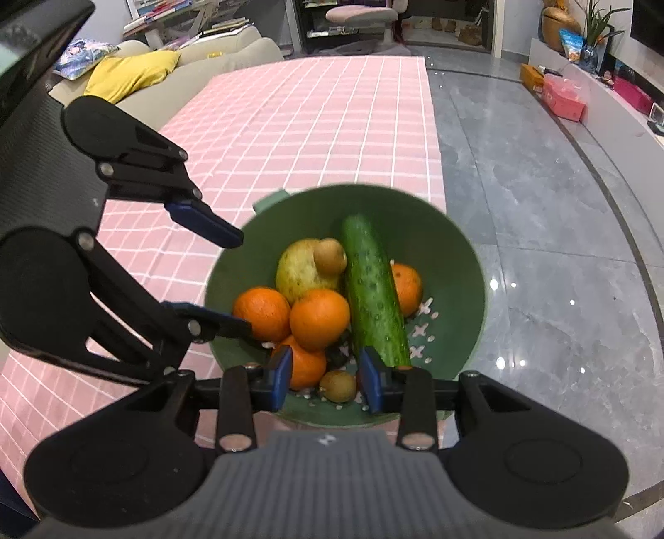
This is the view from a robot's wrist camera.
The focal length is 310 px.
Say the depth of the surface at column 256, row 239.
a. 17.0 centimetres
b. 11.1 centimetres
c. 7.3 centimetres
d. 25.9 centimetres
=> d
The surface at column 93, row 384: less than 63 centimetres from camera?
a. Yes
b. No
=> a
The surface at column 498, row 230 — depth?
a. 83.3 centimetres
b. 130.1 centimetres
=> a
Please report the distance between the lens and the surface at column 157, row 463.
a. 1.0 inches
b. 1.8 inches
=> b
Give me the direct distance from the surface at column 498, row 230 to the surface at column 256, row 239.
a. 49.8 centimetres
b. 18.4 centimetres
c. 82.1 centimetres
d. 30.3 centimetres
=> c
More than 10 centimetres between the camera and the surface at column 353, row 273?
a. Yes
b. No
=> a
